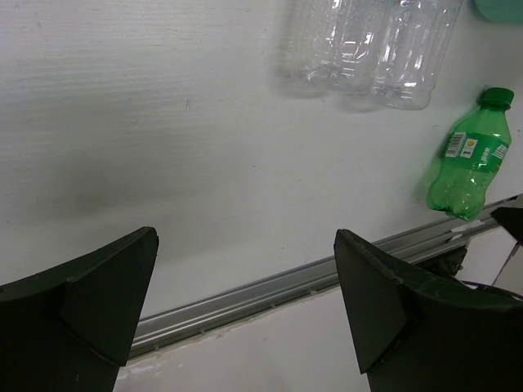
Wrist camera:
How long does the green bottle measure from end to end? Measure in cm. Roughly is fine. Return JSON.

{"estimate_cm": 16}

